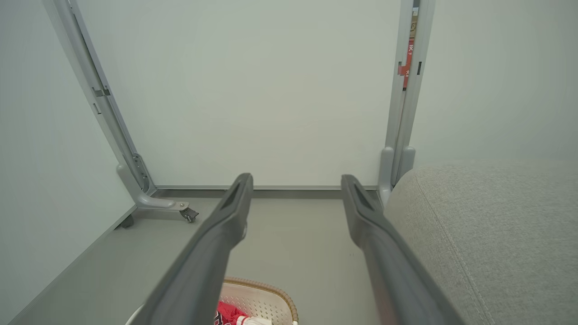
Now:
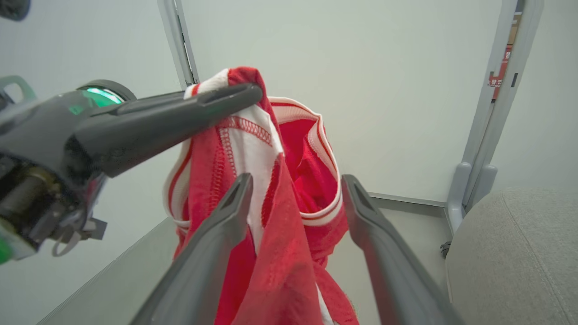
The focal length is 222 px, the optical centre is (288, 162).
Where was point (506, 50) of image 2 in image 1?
[410, 43]
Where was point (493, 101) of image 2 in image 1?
[404, 89]
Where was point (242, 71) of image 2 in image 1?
moved
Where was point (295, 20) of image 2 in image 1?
[210, 17]
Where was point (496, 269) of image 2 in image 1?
[413, 244]
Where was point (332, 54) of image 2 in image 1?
[254, 51]
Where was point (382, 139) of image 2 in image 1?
[313, 133]
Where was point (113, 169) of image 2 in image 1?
moved
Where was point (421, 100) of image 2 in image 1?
[343, 93]
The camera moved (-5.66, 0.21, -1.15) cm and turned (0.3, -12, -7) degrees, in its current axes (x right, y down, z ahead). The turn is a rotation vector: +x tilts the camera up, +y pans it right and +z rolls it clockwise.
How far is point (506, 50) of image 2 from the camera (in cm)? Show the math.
Match in image 1: (410, 43)
Lens distortion: too large to triangulate
Depth by eye ≈ 52.3 cm
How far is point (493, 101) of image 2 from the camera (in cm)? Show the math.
Match in image 1: (404, 89)
Lens distortion: too large to triangulate
Depth by eye ≈ 58.0 cm
